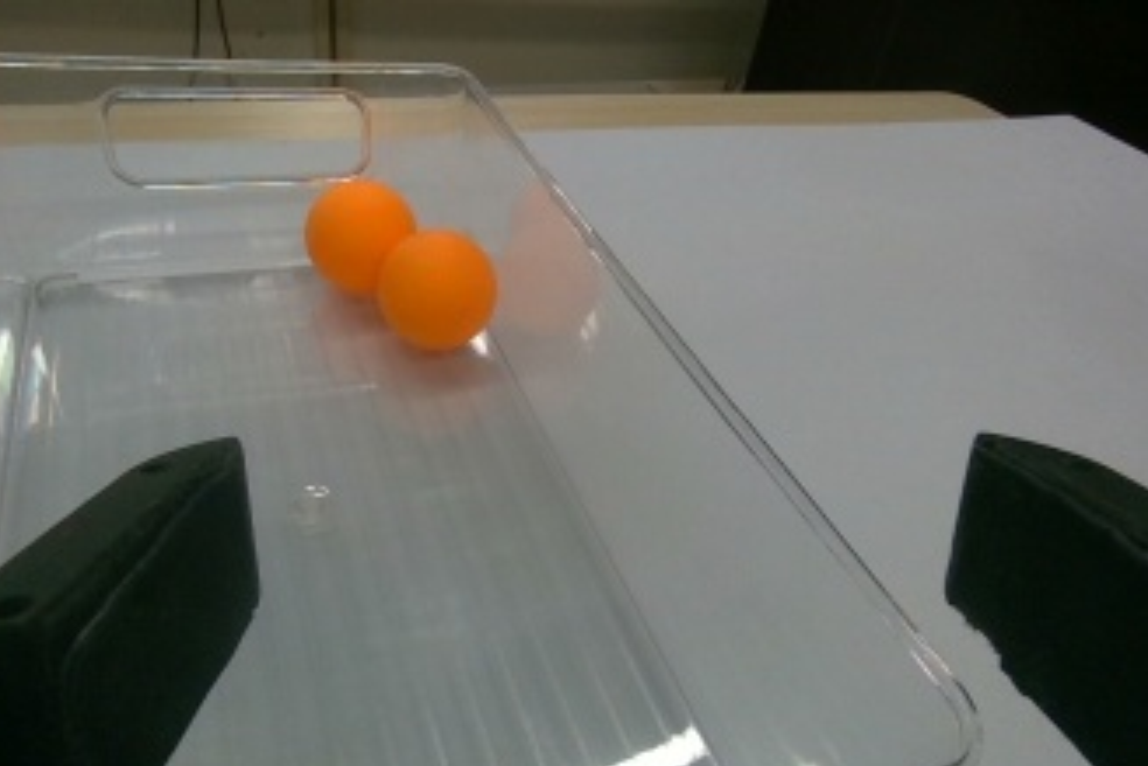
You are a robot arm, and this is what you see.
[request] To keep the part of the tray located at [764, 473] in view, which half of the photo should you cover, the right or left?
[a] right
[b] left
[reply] [b]
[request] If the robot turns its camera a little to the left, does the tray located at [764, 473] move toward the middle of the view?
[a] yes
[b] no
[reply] [b]
